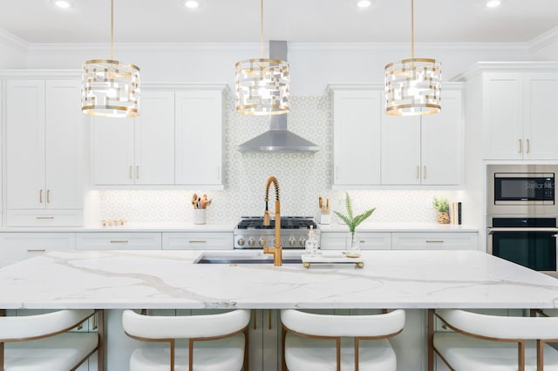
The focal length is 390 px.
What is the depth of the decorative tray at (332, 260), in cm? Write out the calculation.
Endpoints: (301, 260), (364, 261)
Physical size: about 36.0 cm
Size in pixels = sqrt((364 - 301)^2 + (261 - 260)^2) = 63 px
Distance from the camera = focal length * physical size / size in pixels = 390 * 36.0 / 63 = 222.9 cm
